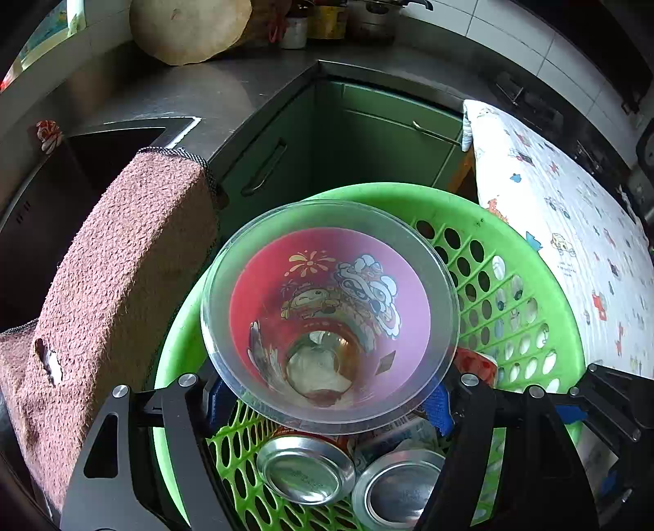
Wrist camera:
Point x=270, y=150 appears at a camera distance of 336 millimetres.
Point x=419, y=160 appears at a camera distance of 515 millimetres.
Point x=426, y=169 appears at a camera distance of 529 millimetres.
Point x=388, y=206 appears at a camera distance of 156 millimetres.
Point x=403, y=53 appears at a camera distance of 496 millimetres.
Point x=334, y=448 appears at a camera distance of 117 millimetres.
